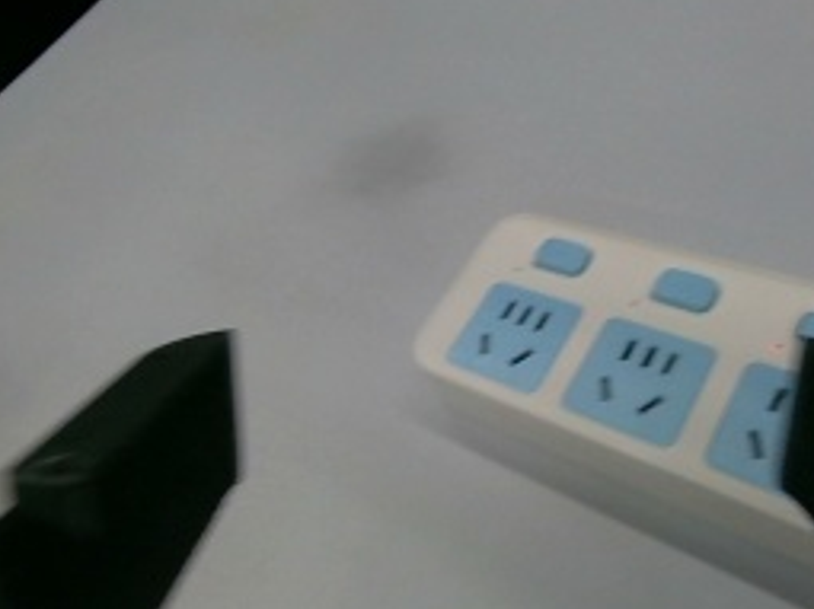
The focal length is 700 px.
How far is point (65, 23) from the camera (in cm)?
65.2
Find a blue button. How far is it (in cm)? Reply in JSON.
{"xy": [687, 291], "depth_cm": 20.5}
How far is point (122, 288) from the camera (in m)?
0.350
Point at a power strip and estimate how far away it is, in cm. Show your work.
Location: (611, 342)
Edges: (670, 540), (793, 277)
Size in the image = √((793 - 670)² + (540 - 277)²) = 290 px
Actual size ≈ 8.3 cm
Distance = focal length · actual size / size in the image = 700 · 8.3 / 290 = 20.0 cm
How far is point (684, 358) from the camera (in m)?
0.195
